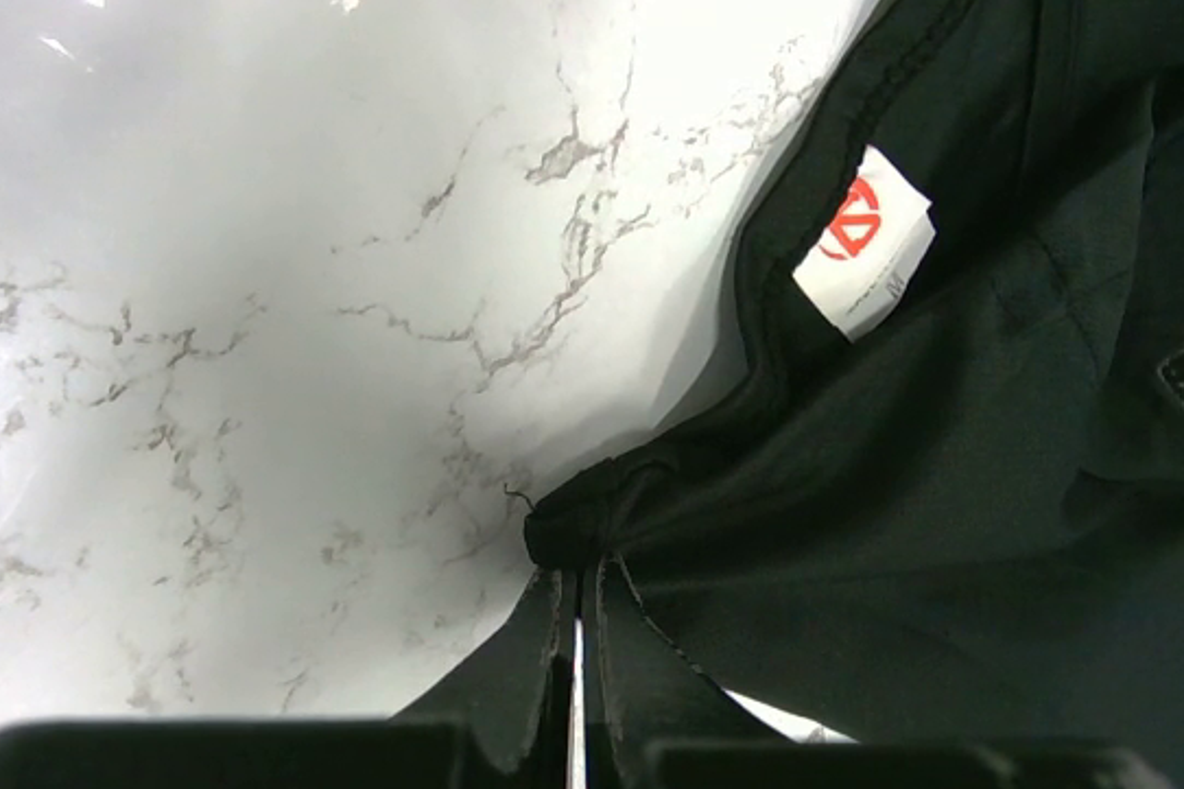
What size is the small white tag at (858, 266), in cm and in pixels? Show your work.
Actual size ~ 3.0 cm
Endpoints: (828, 318), (908, 183)
Size in pixels = sqrt((908 - 828)**2 + (318 - 183)**2) = 157 px
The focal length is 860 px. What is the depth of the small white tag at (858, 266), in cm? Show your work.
Depth = focal length * actual size / size in pixels = 860 * 3.0 / 157 = 16.4 cm
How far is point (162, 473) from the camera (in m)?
0.12
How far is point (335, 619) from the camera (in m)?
0.14
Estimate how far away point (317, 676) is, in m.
0.14
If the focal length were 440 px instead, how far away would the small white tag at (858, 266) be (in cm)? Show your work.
Depth = focal length * actual size / size in pixels = 440 * 3.0 / 157 = 8.4 cm
